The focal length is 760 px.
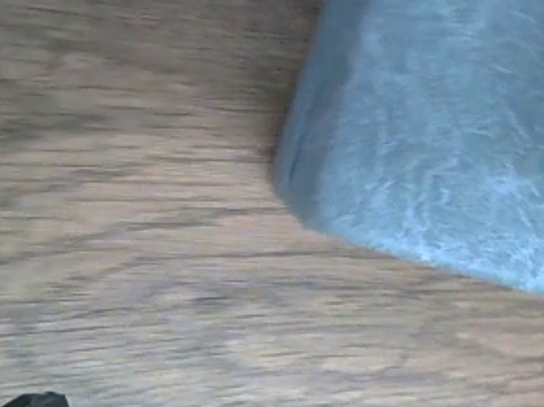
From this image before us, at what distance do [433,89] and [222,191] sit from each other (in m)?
0.056

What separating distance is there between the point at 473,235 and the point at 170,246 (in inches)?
2.71

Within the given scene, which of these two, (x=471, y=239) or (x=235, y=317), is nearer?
(x=471, y=239)

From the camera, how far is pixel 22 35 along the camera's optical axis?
16.6cm

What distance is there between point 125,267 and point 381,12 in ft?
0.263

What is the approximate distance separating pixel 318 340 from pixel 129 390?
0.045 metres

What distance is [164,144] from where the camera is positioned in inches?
6.90

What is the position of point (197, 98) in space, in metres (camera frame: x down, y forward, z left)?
(-0.024, 0.176, 0.017)

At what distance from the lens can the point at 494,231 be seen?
0.526 feet

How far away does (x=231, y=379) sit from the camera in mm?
184

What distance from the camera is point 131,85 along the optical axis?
6.78 inches

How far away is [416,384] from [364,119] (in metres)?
0.082

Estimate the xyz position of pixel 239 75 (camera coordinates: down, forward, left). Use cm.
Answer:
(-3.0, 17.8, 0.7)

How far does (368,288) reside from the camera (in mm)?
191

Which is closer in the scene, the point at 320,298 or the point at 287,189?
the point at 287,189

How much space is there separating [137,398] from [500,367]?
9.6cm

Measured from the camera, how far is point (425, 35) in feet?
0.498

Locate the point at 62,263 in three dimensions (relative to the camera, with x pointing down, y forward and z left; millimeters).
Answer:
(13, 172, 45)

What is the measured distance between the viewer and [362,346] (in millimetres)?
192

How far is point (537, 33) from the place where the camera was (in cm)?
15.9

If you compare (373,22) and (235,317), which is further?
(235,317)
